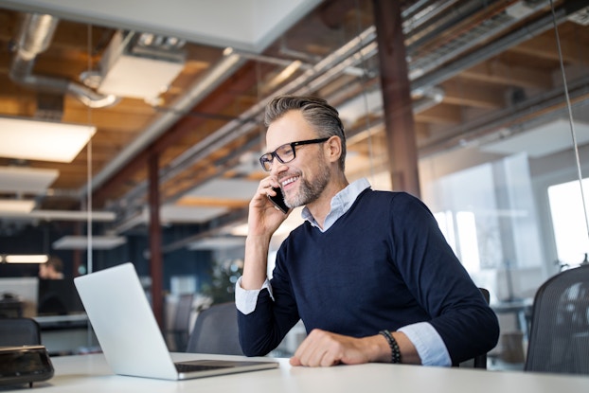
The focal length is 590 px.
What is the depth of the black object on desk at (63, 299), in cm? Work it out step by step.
Edges: (37, 308), (84, 308)
Physical size ≈ 35.0 cm
Size in the image = 84 - 37 = 47 px
Depth = focal length · physical size / size in the image = 590 · 35.0 / 47 = 439.4 cm
